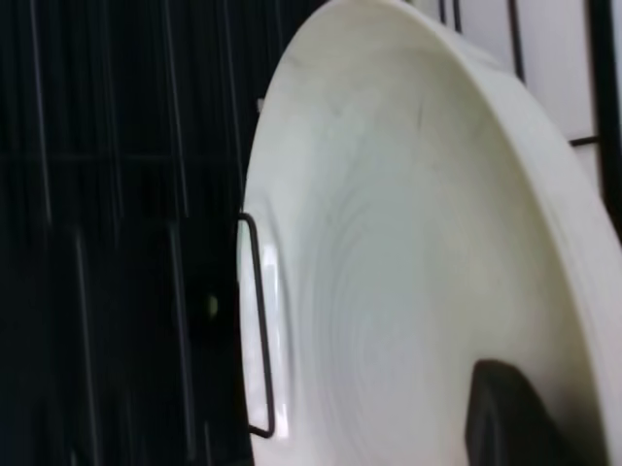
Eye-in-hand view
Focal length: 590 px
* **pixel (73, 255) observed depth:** 0.290 m
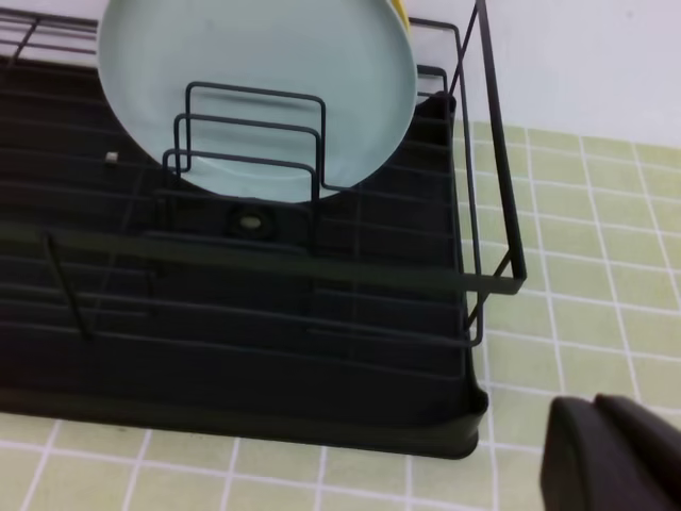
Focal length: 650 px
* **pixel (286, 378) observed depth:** 0.376 m
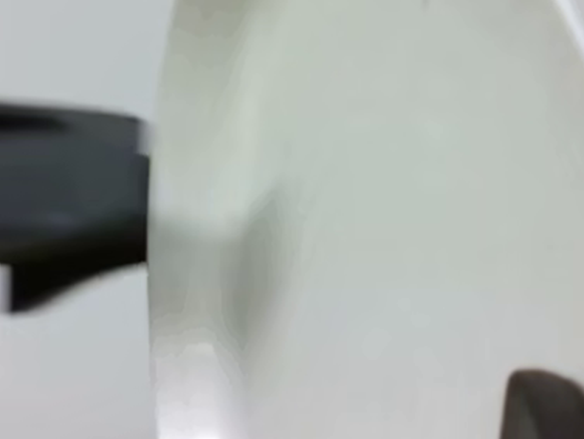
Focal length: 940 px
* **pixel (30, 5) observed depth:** 0.652 m
